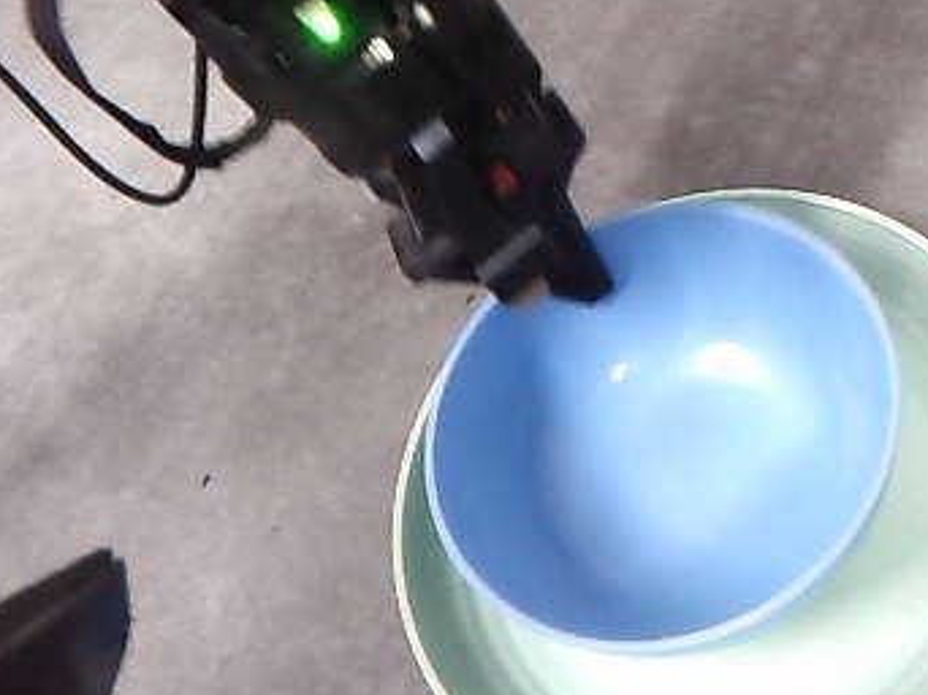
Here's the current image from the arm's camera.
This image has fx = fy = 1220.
Compute the lateral displacement of the plate near (907, 636) from the center of the fingertips.

Right 3.6 in

Distance, please: fingertips to the bowl near (660, 433).

About 10.4 in

With 3 in more along my pointing direction, would I still be short of the plate near (907, 636)? (Y/N)

Y

How far up or down in the gripper frame must the TCP shift to be aligned with the plate near (907, 636)?

Down 5.5 in

